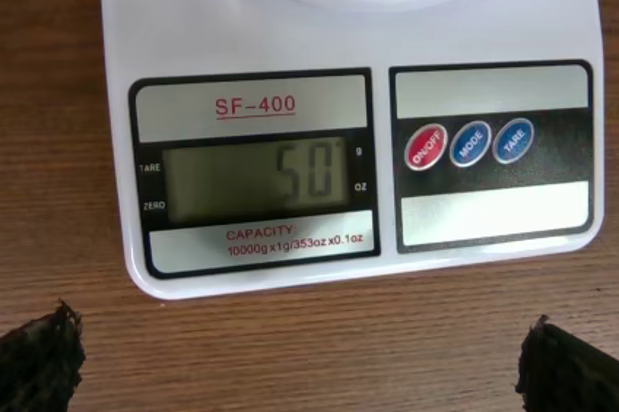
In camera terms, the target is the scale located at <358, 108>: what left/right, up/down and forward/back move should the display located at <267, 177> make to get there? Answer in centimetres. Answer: right by 2.6 centimetres, up by 2.0 centimetres, forward by 0.3 centimetres
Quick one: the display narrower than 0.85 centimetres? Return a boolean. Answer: false
